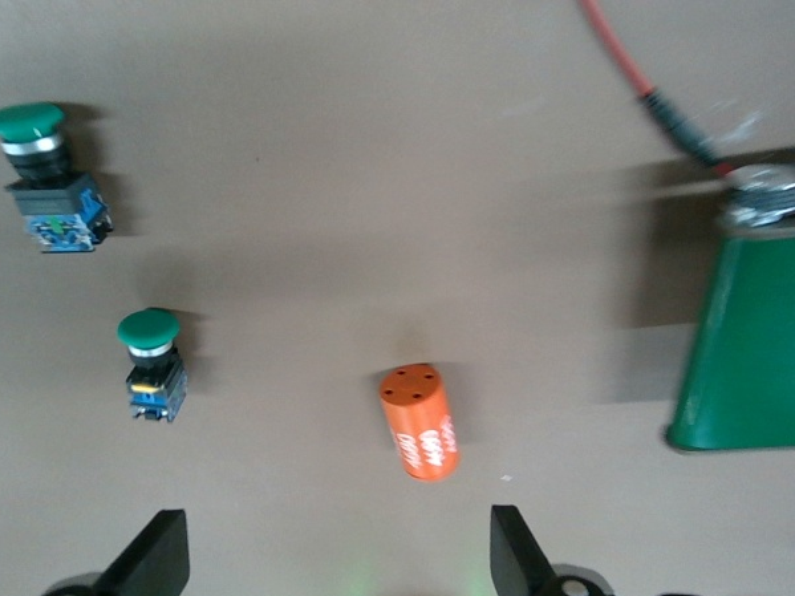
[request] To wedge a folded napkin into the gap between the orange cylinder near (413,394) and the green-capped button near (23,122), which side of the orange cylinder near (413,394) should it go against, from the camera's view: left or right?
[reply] Left
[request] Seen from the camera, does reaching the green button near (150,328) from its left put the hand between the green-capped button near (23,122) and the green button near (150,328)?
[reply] Yes
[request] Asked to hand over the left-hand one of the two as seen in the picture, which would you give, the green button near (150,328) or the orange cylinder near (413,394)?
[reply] The green button
